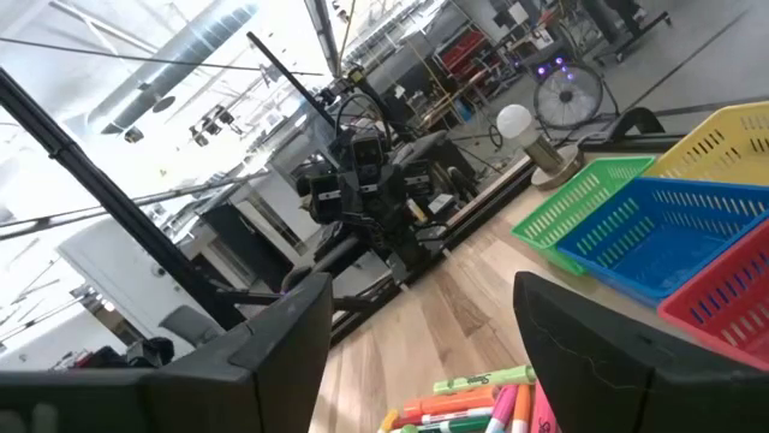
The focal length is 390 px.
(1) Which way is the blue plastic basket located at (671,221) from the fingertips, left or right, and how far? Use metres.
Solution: right: 0.274 m
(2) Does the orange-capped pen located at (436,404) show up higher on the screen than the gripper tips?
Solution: no
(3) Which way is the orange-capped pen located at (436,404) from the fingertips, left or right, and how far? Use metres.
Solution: right: 0.042 m
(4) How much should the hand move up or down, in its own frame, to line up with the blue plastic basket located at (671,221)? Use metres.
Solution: down: 0.083 m
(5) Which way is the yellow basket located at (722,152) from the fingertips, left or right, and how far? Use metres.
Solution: right: 0.334 m
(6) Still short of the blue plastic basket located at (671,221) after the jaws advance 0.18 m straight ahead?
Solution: yes
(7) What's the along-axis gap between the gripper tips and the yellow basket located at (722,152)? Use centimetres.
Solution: 30.1 cm
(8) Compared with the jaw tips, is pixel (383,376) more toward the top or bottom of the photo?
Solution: bottom
